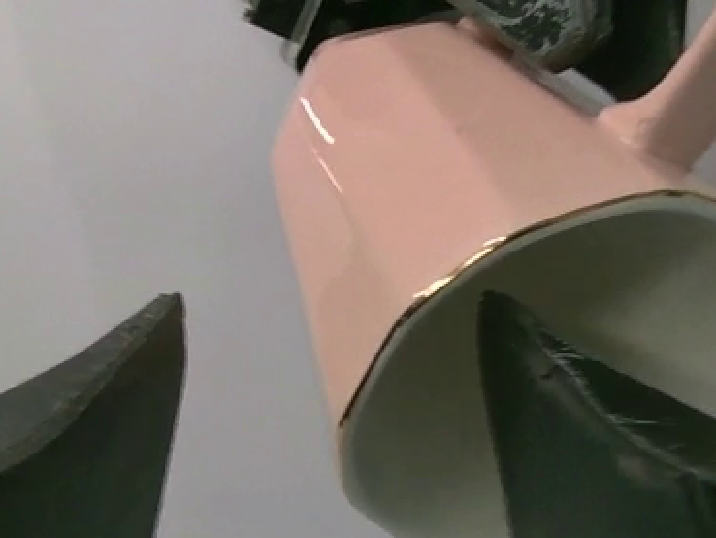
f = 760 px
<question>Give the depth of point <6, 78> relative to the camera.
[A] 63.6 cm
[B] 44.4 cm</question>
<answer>A</answer>
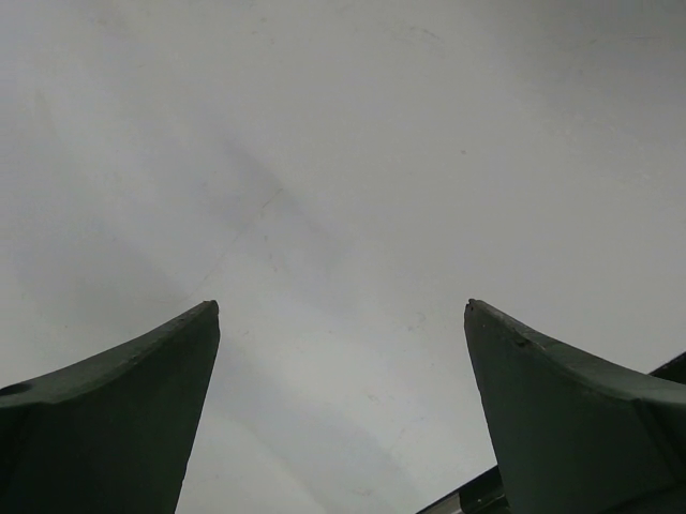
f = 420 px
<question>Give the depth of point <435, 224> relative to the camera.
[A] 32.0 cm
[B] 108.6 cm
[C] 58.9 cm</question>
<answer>A</answer>
